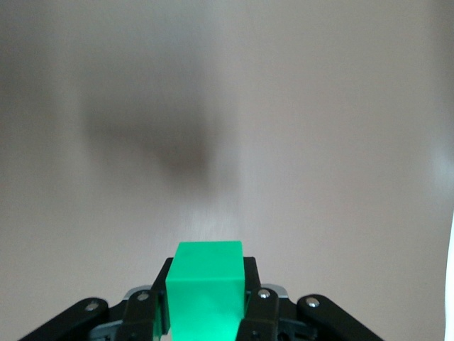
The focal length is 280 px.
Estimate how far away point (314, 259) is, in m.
0.29
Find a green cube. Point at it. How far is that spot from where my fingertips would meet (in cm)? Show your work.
Where the fingertips would meet: pixel (210, 271), depth ≈ 16.4 cm
Green cube: pixel (206, 277), depth ≈ 11.9 cm
Forward = object depth − fingertip depth = 11.9 − 16.4 = -4.5 cm
Right of the fingertips ≈ 0.1 cm
Down from the fingertips ≈ -1.4 cm
Distance = √(forward² + right² + down²) = √((-4.5)² + 0.1² + (-1.4)²) = 4.7 cm
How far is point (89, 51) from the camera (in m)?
0.25
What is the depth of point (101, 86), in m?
0.25
